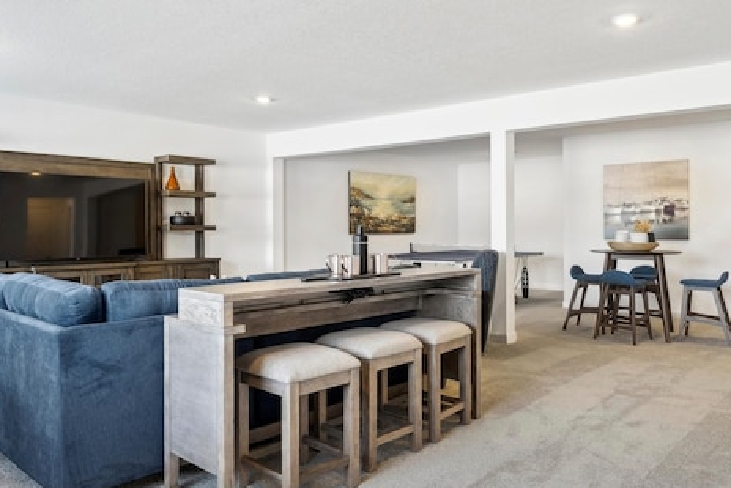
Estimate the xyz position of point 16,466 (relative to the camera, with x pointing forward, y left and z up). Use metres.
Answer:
(2.72, 1.61, -1.03)

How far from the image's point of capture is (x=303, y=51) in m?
4.11

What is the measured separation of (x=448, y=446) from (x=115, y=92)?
4.30 m

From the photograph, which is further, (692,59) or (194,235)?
(194,235)

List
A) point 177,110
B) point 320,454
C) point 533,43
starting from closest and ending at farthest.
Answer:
point 320,454 → point 533,43 → point 177,110

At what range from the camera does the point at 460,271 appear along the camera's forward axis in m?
3.39

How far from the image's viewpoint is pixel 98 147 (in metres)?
6.09

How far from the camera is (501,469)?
8.94 ft

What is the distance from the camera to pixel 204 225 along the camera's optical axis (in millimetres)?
6777

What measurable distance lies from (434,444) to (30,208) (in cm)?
453

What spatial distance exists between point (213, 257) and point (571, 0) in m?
5.12

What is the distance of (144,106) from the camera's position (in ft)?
19.5

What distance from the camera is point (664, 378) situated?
14.1 feet

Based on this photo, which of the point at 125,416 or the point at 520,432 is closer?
the point at 125,416

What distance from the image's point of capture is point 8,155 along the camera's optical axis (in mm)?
5458

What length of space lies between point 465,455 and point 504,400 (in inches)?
37.7

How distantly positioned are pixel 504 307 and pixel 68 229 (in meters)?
4.32

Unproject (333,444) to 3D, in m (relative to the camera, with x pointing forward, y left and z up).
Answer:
(3.01, 0.16, -1.02)

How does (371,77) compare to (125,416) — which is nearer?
(125,416)

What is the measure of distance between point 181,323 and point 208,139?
5.09m

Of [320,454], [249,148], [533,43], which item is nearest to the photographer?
[320,454]

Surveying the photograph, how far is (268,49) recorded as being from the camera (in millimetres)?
4058

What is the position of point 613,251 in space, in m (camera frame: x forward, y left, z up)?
(5.99, -2.52, -0.07)
